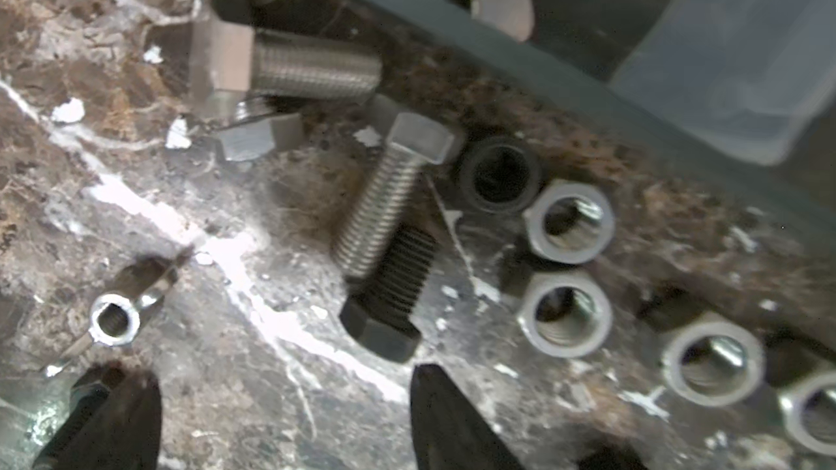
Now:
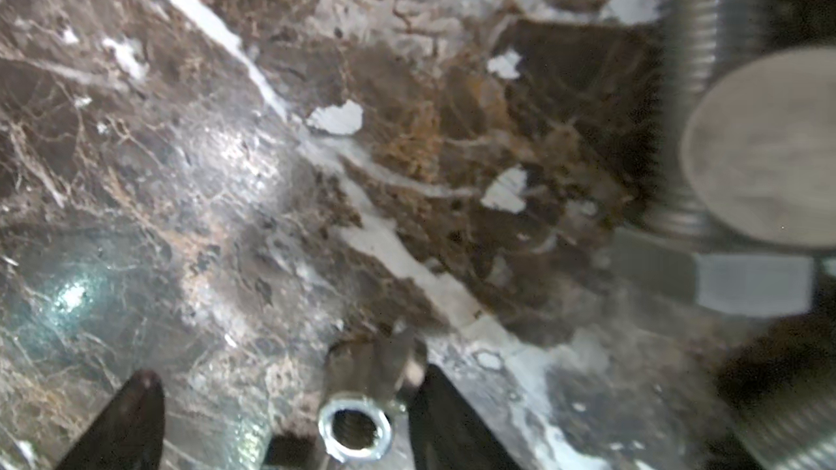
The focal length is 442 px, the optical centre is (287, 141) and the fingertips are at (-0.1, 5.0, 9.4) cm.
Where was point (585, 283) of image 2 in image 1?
[240, 185]
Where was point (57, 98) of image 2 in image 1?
out of view
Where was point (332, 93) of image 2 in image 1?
[62, 95]
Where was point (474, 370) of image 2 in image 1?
[197, 269]
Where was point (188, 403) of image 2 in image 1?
[19, 363]
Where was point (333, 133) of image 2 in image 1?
[69, 122]
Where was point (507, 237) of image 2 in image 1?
[187, 166]
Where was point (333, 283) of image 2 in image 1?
[95, 230]
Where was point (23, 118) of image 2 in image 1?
out of view
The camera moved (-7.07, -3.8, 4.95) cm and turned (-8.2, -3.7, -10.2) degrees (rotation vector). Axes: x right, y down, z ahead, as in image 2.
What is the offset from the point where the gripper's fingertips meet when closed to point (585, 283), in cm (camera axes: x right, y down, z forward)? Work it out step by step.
Same point in image 1: (240, 185)
Lens distortion: small
Without the rotation = (240, 185) rotated by (8.2, 3.7, 10.2) degrees = (267, 115)
Parallax in x = 267 − 585 = -318 px
Pixels from centre = 267 − 287 = -20 px
Depth = (focal length × move right − pixels from centre × move ahead) ÷ parallax = (442 × (-7.07) − (-20) × 4.95) ÷ (-318) = (-3124.94 − (-99)) ÷ (-318) = -3025.94 ÷ (-318) = 9.5 cm
Right of the camera ≈ 6.4 cm
Down from the camera ≈ 2.9 cm
From the fingertips = (right, down, depth) − fingertips = (6.4, 2.9, 9.5) − (-0.1, 5.0, 9.4) = (6.5, -2.1, 0.1) cm
Between the fingers? no
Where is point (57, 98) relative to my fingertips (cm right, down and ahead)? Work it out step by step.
Same point in image 1: out of view, so can't triangulate
Estimated depth ≈ 11.8 cm
Right of the camera = (x − centre x) × depth ÷ focal length = (57 − 287) × 11.8 ÷ 442 = -6.1 cm
Down from the camera = (y − centre y) × depth ÷ focal length = (98 − 141) × 11.8 ÷ 442 = -1.1 cm
From the fingertips = (right, down, depth) − fingertips = (-6.1, -1.1, 11.8) − (-0.1, 5.0, 9.4) = (-6.0, -6.1, 2.4) cm
Between the fingers? no
